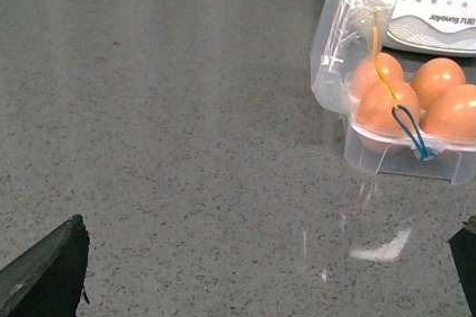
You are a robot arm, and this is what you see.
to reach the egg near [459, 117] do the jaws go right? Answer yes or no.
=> Yes
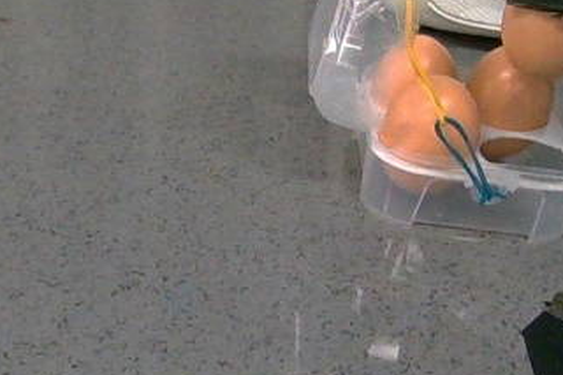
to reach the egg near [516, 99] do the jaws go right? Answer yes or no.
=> Yes
